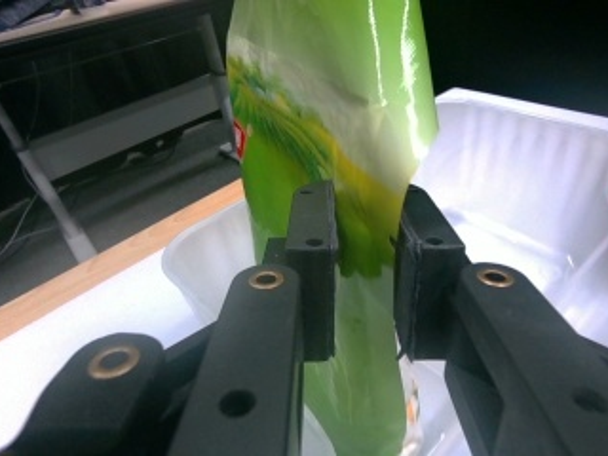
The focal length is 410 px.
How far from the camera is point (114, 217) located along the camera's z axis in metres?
1.671

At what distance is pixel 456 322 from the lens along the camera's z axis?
0.263 feet

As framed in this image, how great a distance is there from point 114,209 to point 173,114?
17.84 inches

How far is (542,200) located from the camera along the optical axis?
0.895 feet

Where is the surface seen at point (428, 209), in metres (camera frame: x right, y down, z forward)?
(0.029, -0.004, 0.094)

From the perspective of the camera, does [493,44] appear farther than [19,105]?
No

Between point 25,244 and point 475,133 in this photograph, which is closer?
point 475,133

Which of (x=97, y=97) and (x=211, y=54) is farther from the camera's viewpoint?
(x=97, y=97)

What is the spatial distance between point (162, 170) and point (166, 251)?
183.8cm

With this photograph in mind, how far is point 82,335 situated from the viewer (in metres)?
0.295

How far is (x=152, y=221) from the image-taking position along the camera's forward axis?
160.7 cm

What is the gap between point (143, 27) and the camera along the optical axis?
961 mm

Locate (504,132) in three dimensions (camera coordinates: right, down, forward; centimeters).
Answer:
(13.8, -6.6, 27.6)

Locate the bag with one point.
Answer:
(335, 97)

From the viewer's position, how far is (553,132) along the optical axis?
249mm

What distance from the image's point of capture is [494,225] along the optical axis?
311mm

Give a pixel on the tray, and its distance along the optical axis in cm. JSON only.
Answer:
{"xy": [536, 181], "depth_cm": 27.1}

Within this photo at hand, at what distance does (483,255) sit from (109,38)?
95.0cm

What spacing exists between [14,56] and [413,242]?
100.0 cm
